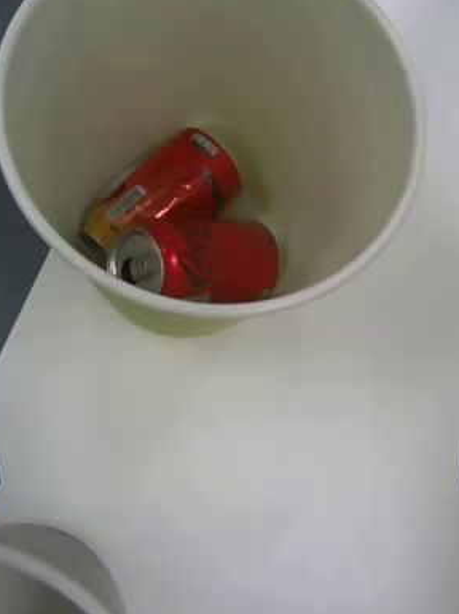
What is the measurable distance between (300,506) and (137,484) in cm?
12.8

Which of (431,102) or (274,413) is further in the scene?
(431,102)

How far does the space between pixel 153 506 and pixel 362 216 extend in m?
0.271

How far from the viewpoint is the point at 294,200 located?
49.2 centimetres

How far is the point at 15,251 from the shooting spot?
4.211 feet

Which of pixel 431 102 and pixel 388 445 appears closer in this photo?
pixel 388 445

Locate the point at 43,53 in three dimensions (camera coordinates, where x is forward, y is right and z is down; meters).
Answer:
(0.319, -0.096, -0.132)

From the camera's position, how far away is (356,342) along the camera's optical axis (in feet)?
1.746

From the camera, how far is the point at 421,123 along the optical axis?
31.2 centimetres

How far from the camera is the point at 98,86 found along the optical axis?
39.6 centimetres

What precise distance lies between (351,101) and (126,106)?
16.6cm

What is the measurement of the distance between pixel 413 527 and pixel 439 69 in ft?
1.403

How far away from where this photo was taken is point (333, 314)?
21.04 inches

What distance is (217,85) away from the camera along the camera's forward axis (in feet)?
1.475

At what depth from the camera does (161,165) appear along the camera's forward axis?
1.621 ft

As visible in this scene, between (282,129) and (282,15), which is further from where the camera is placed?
(282,129)

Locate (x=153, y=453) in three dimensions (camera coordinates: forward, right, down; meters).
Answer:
(0.489, -0.058, 0.113)

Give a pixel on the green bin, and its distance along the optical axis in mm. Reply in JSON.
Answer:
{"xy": [206, 106], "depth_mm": 477}
